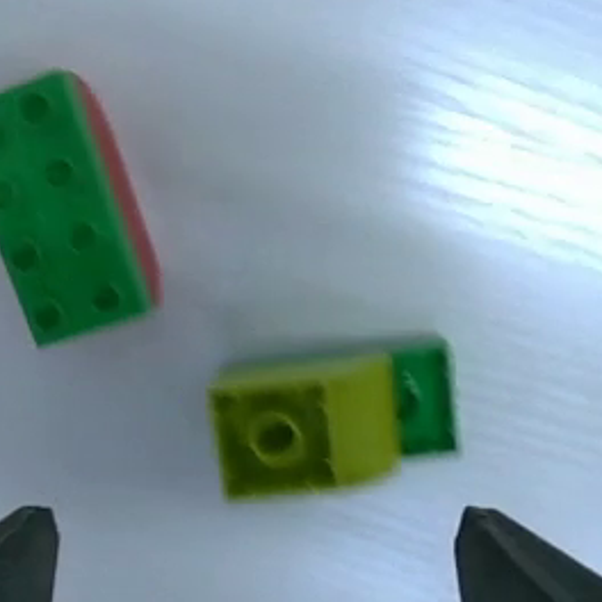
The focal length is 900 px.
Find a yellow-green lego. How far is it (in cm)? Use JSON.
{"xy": [297, 425], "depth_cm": 22.8}
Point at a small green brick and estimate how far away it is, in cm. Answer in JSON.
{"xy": [420, 368], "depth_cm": 24.1}
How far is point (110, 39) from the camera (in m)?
0.238
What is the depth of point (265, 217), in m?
0.246
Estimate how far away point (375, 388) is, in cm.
23.1
